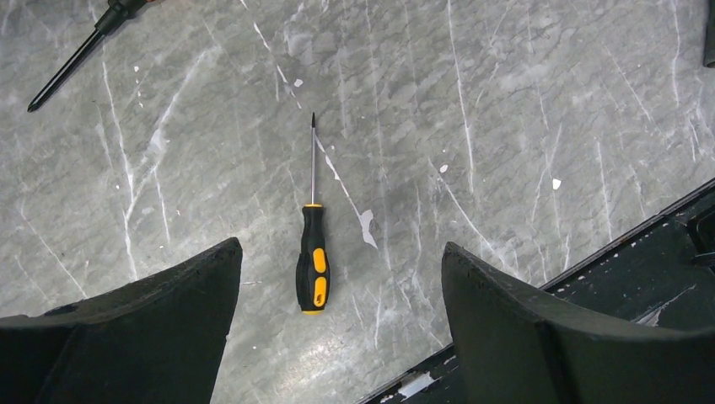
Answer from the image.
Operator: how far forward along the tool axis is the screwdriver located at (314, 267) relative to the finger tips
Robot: 2.2 inches.
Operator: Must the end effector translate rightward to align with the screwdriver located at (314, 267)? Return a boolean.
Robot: False
